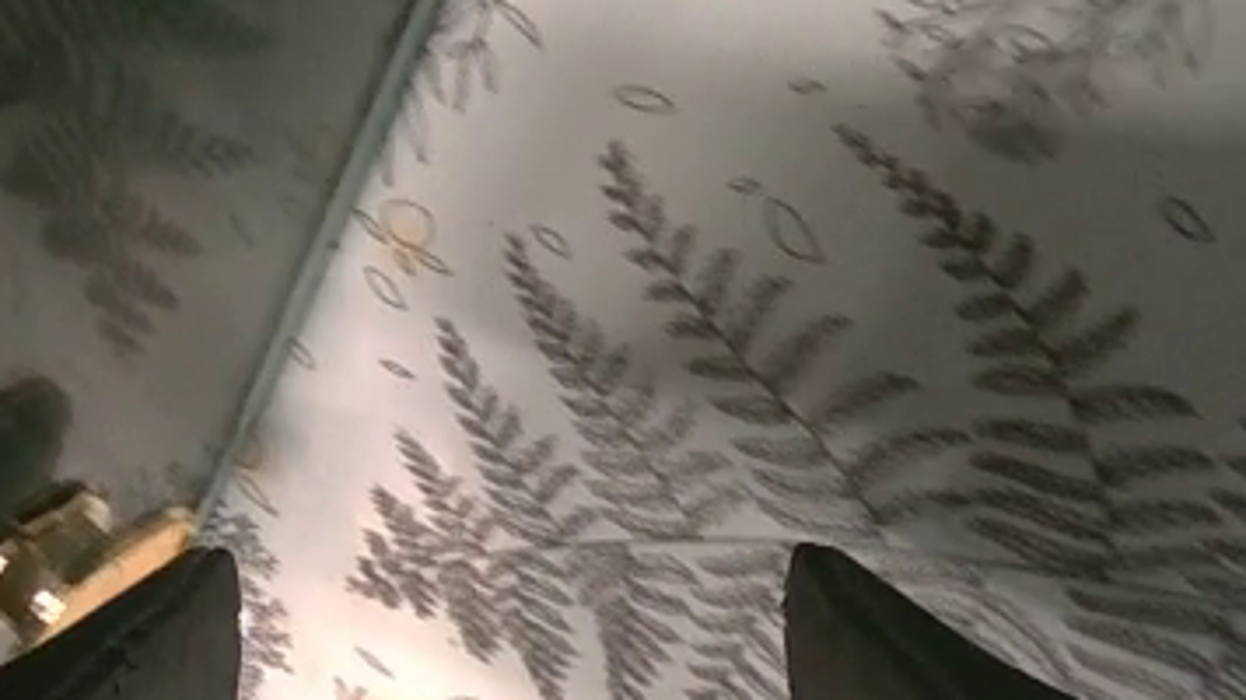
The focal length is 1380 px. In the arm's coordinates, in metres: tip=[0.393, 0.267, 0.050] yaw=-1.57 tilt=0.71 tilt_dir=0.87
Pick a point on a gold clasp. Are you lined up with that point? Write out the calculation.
Gold clasp: pixel (33, 554)
Where the gripper would land if it went straight down: (658, 461)
Offset right in the image ~ -0.060 m
Offset up in the image ~ -0.009 m
Image right, in the arm's axes = (cos(yaw), sin(yaw)) = (cos(-1.57), sin(-1.57)) = (0.001, -1.000)
Image up, in the arm's axes = (-sin(yaw), cos(yaw)) = (1.000, 0.001)
Move = offset right * image right + offset up * image up = -0.060 * (0.001, -1.000) + (-0.009) * (1.000, 0.001) = (-0.009, 0.060) m
Goal = tip + move = (0.393, 0.267) + (-0.009, 0.060) = (0.384, 0.327) m
Distance to move = sqrt((-0.009)**2 + 0.060**2) = 0.061 m
Lined up (within 0.02 m)? 0.061 >= 0.02, so no
